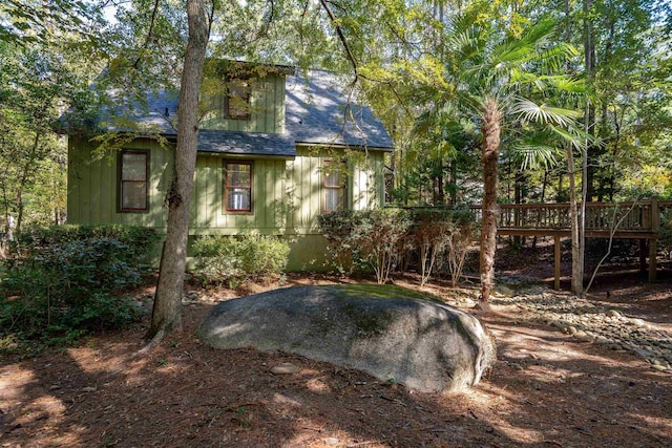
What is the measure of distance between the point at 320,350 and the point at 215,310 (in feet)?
5.73

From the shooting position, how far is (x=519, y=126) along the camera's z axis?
42.5 feet

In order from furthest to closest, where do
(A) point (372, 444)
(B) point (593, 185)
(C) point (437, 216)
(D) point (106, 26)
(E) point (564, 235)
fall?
(B) point (593, 185) → (E) point (564, 235) → (C) point (437, 216) → (D) point (106, 26) → (A) point (372, 444)

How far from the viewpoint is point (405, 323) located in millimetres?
3836

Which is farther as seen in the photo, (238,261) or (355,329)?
(238,261)

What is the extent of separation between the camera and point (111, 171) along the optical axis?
31.5 ft

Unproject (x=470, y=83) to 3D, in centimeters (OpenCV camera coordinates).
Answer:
(279, -291, 764)

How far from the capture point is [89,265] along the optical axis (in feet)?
16.1

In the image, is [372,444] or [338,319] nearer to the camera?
[372,444]

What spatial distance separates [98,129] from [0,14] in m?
5.40

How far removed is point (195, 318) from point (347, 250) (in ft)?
15.4

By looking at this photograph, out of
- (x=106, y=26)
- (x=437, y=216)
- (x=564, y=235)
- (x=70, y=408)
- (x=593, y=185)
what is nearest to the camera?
(x=70, y=408)

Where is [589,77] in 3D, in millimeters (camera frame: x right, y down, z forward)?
(6435, -3731, 9383)

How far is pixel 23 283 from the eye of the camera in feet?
15.7

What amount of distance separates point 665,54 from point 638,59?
605 millimetres

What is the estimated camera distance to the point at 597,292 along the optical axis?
11.2m

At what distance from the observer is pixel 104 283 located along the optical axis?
535 cm

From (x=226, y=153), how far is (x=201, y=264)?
10.6 ft

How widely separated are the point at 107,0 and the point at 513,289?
489 inches

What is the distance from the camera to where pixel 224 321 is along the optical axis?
438 cm

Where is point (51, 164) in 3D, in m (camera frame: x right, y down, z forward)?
(-10.34, -2.18, 13.45)

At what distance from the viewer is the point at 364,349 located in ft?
12.1

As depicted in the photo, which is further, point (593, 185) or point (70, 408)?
point (593, 185)
